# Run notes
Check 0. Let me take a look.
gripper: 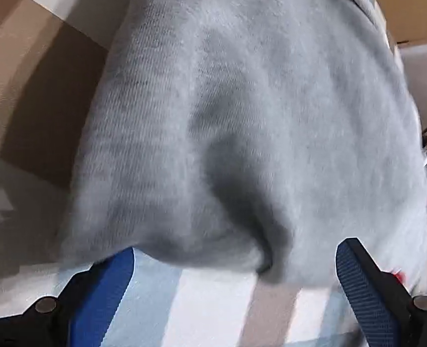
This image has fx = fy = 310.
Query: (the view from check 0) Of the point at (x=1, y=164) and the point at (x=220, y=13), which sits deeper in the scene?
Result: The point at (x=220, y=13)
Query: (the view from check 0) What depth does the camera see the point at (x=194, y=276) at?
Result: 14.5 centimetres
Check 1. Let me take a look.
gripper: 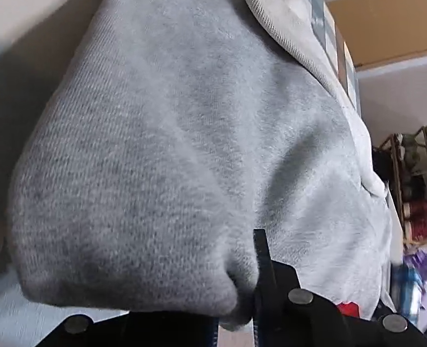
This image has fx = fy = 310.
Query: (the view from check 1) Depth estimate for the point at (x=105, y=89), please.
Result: 8.5 centimetres
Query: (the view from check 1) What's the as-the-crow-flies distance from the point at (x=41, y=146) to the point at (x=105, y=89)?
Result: 2.6 centimetres
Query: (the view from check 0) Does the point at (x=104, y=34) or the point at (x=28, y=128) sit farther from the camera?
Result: The point at (x=104, y=34)
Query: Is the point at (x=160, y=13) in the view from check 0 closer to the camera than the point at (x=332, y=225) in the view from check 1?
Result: Yep
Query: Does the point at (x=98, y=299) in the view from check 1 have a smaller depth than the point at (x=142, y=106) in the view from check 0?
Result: Yep
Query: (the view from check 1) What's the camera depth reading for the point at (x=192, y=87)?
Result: 12.9 centimetres
